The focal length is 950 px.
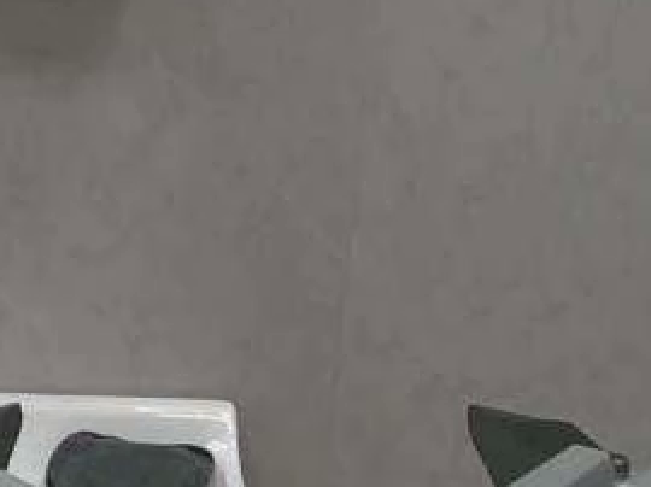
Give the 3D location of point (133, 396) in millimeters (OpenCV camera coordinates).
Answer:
(-144, 114, 694)

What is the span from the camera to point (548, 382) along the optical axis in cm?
76.4

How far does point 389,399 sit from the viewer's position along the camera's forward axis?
0.743m

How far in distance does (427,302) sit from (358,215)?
0.291ft

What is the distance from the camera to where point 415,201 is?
2.304ft

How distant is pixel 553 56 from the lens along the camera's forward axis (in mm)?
692

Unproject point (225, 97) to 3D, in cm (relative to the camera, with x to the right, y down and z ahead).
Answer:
(-7.1, -10.2, 65.1)

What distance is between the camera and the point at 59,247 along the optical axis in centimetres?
65.2

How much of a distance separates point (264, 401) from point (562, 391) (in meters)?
0.236

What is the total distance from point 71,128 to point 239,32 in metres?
0.134

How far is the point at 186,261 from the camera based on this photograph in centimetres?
67.7

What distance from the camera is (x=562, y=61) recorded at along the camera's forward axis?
0.695 meters

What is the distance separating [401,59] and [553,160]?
13.9 centimetres

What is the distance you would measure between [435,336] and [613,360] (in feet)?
0.476

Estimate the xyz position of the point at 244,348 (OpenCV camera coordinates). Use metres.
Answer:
(-0.062, 0.078, 0.705)

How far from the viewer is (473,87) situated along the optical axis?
27.04 inches

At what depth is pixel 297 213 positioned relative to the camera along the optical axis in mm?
686
